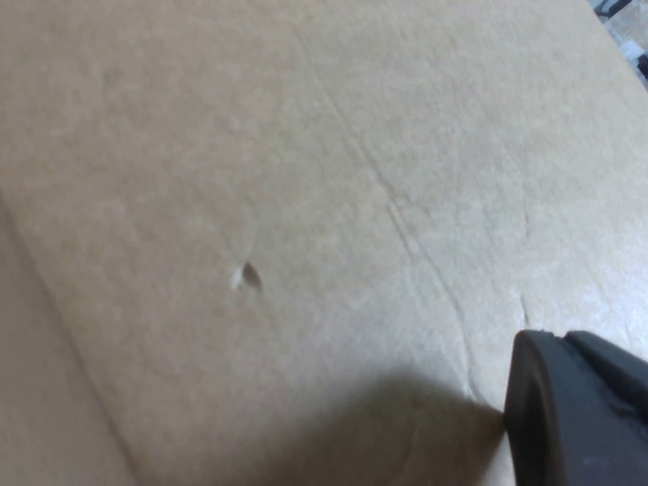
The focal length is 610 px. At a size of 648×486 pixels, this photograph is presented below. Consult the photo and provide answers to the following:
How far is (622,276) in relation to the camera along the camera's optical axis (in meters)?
0.18

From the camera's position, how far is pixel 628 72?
274mm

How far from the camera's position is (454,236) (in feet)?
0.45

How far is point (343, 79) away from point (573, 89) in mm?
121

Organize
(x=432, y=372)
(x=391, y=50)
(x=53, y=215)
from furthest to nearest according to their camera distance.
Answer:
1. (x=391, y=50)
2. (x=432, y=372)
3. (x=53, y=215)

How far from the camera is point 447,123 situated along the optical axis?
0.519ft

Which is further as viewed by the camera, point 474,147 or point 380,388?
point 474,147

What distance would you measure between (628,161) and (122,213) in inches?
7.61

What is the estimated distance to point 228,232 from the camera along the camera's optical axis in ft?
0.33

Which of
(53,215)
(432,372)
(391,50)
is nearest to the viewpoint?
(53,215)

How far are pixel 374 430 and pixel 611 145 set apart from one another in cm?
16.6

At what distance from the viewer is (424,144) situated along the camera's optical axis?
147mm

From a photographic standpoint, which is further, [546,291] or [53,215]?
[546,291]

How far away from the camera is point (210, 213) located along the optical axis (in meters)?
0.10

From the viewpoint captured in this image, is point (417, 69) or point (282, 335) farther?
point (417, 69)

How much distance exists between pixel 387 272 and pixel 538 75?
0.414 ft

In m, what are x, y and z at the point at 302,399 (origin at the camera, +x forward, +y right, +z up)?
(0.094, -0.004, -0.023)

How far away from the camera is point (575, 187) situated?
0.19 meters

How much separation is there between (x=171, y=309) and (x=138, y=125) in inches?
1.25

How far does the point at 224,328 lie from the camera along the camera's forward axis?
9.1 centimetres

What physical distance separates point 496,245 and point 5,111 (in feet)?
0.34

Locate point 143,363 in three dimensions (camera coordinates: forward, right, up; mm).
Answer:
(81, -24, -15)

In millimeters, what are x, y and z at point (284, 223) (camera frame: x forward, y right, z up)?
(108, -7, 4)
